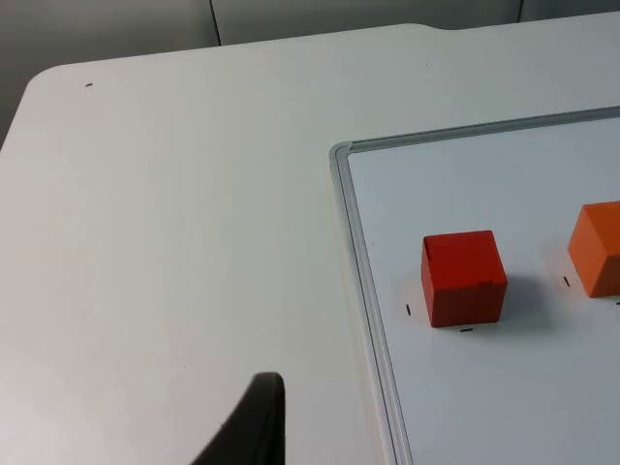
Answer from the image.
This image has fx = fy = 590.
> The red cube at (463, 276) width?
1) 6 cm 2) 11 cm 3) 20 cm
1) 6 cm
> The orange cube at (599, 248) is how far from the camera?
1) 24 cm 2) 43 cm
2) 43 cm
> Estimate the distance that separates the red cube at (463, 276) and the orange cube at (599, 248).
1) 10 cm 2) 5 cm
1) 10 cm
